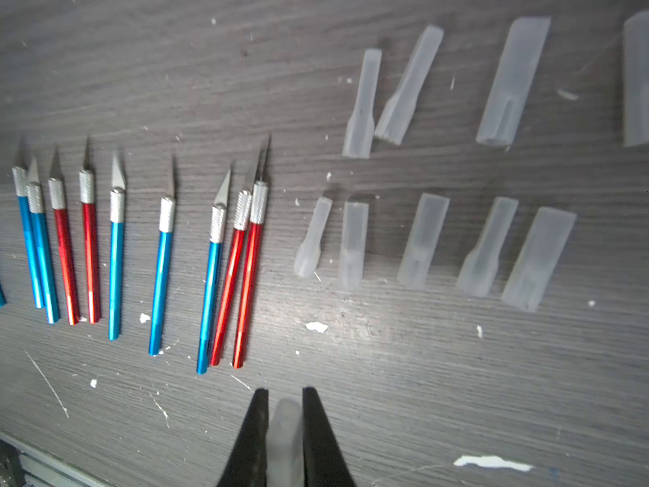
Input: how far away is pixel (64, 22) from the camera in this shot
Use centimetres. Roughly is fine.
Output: 16
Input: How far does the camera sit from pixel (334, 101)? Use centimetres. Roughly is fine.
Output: 13
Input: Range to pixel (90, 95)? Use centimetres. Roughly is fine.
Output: 16
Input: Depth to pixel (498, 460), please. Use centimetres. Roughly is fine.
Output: 16
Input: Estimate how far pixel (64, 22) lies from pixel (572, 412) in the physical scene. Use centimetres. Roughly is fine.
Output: 35
